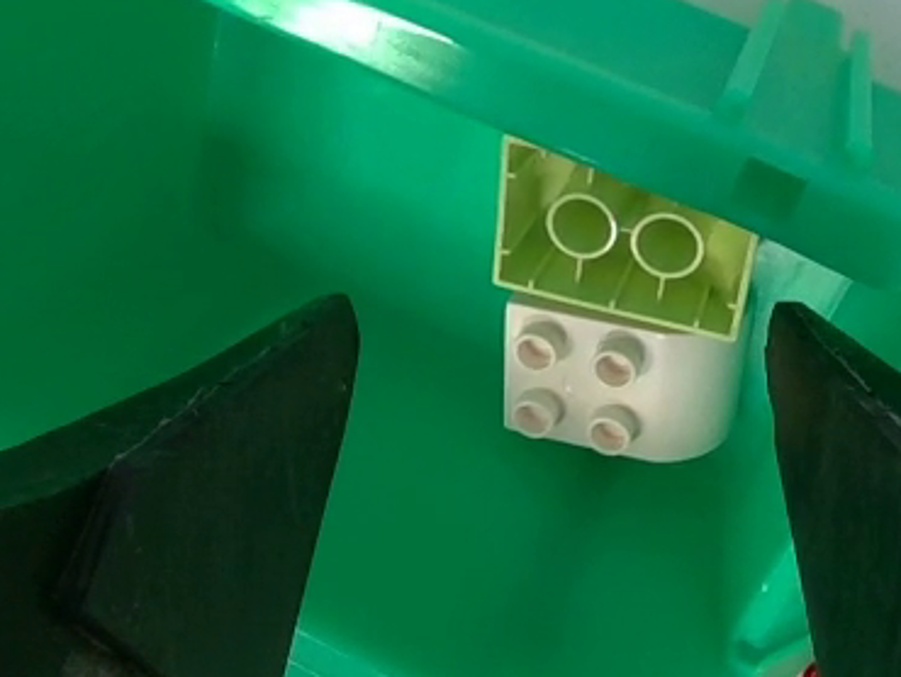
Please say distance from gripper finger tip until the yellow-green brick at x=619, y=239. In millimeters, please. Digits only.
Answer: 31
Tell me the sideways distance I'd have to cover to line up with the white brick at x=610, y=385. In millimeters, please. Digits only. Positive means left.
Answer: -9
